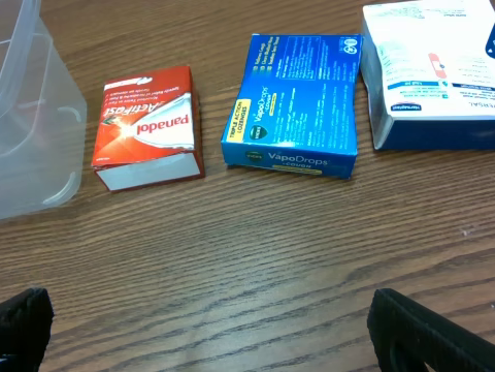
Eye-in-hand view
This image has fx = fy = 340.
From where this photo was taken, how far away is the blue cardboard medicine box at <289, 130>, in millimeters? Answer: 202 mm.
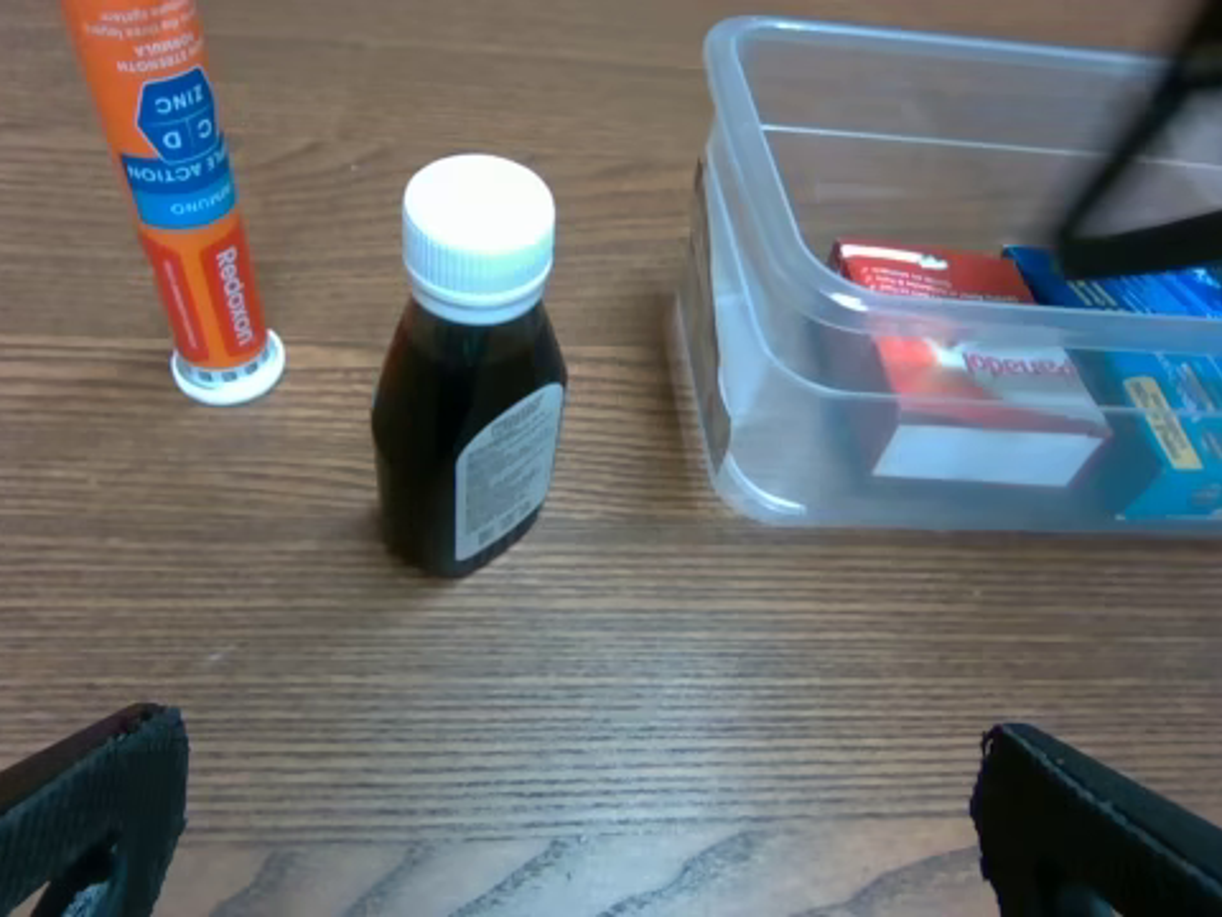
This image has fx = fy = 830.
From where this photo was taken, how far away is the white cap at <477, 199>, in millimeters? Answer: 157 mm.
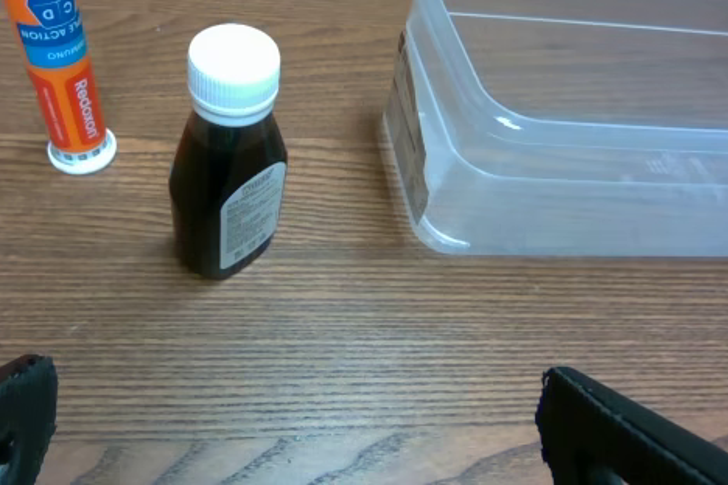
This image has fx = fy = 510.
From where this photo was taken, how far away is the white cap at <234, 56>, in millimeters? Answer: 157 mm.
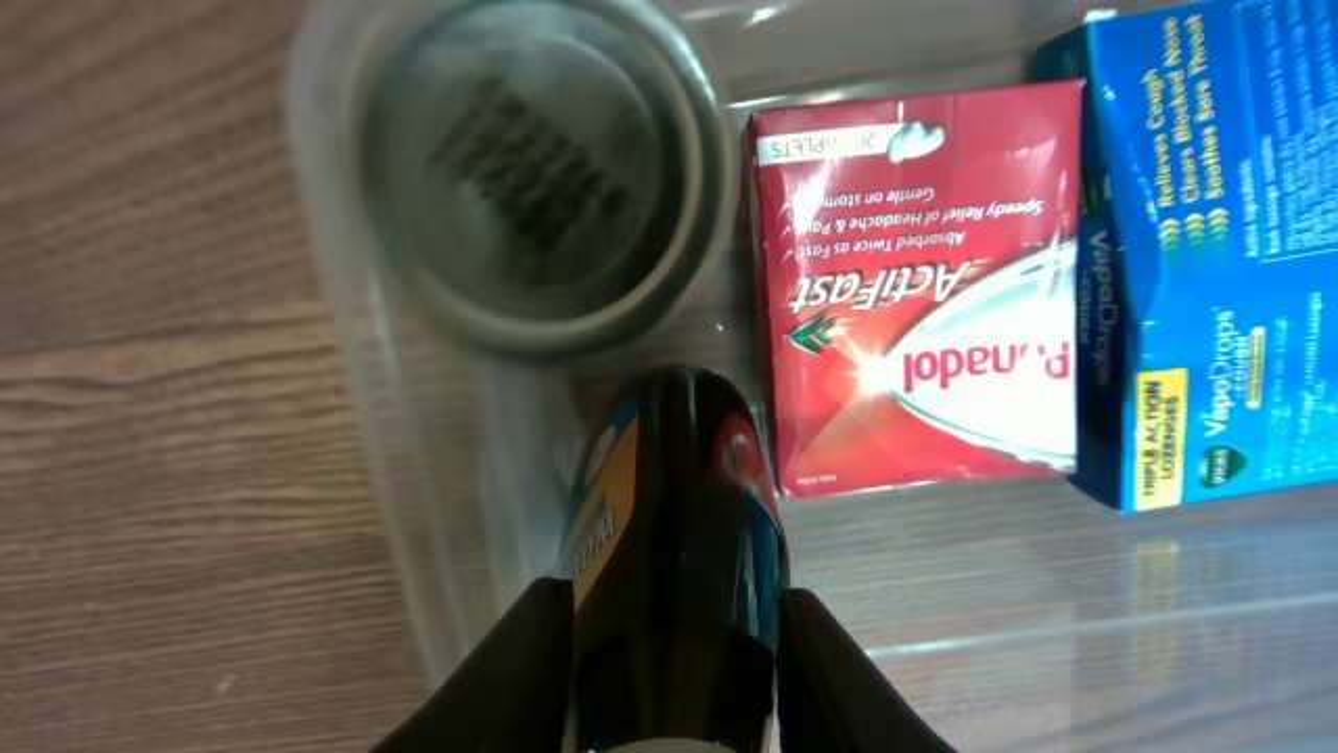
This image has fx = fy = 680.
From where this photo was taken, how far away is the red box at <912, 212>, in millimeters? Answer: 151 mm.
